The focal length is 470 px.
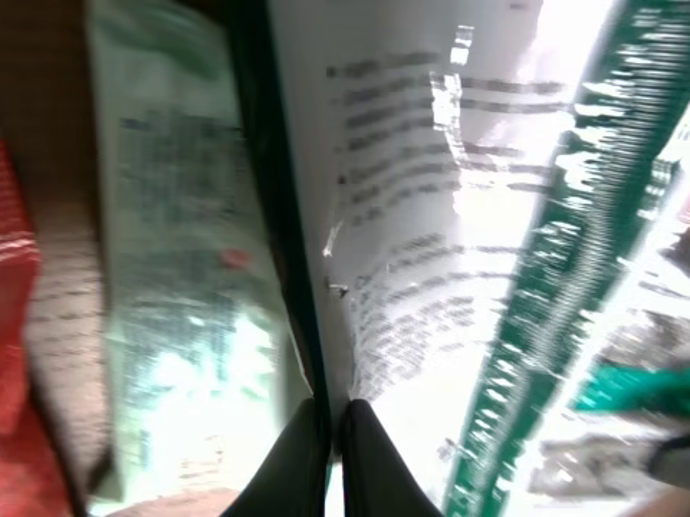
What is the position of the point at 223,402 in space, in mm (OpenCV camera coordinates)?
(-29, 35, 111)

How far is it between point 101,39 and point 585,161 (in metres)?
0.110

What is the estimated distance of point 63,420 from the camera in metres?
0.117

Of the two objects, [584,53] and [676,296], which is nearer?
[584,53]

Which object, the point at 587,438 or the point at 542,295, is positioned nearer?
the point at 542,295

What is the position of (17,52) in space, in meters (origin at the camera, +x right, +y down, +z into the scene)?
(-0.062, -0.039, 0.085)

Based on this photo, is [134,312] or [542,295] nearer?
[134,312]

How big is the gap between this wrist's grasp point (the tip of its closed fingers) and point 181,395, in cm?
3.7

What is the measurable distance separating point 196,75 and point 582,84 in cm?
8.6

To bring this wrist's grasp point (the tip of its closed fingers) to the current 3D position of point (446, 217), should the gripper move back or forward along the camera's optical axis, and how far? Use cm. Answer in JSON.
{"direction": "forward", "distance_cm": 1.8}

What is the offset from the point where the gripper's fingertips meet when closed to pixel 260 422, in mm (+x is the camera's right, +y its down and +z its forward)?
(-17, 7, 21)

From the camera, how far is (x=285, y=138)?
97 mm

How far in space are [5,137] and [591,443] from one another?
0.635 ft

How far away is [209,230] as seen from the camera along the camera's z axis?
9.5 cm

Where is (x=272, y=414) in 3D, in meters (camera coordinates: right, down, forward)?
(-0.018, 0.039, 0.115)

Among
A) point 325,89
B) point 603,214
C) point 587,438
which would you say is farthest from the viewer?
point 587,438

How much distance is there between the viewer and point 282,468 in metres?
0.066

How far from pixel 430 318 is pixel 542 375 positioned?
0.165 ft

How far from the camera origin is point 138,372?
0.103 m

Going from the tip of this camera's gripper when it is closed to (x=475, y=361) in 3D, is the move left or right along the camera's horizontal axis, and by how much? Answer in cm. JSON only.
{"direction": "right", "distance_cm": 4.1}

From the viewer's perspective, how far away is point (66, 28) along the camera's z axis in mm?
87

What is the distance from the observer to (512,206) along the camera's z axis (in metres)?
0.117

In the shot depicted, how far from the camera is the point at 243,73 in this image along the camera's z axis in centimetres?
8.9

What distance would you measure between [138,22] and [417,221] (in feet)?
0.229

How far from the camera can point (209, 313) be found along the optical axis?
0.102m

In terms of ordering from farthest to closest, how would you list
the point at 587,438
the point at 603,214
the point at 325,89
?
the point at 587,438
the point at 603,214
the point at 325,89

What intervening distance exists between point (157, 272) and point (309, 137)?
0.042 metres
